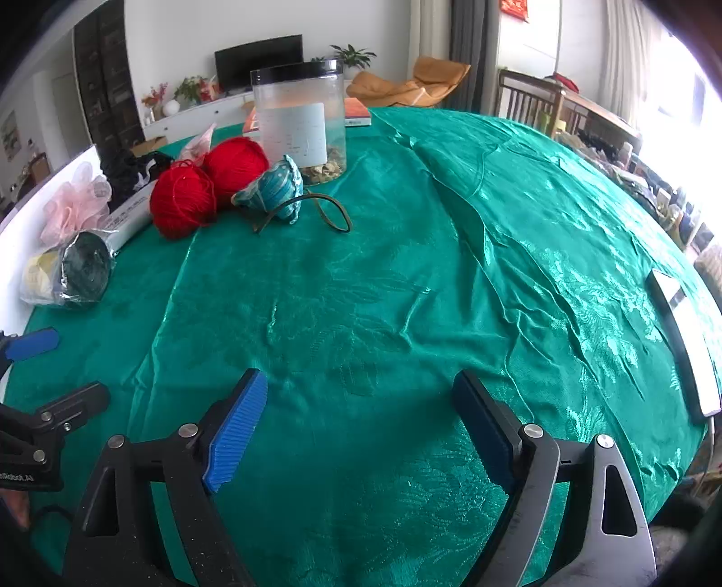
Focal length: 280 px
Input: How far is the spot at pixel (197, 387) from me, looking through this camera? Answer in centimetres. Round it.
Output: 12
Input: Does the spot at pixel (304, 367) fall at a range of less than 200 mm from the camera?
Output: yes
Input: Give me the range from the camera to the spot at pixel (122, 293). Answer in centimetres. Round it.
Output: 16
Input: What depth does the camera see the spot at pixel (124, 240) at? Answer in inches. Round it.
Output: 8
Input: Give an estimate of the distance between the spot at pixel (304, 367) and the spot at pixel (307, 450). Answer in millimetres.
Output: 41
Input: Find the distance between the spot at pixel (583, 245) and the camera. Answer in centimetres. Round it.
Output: 20
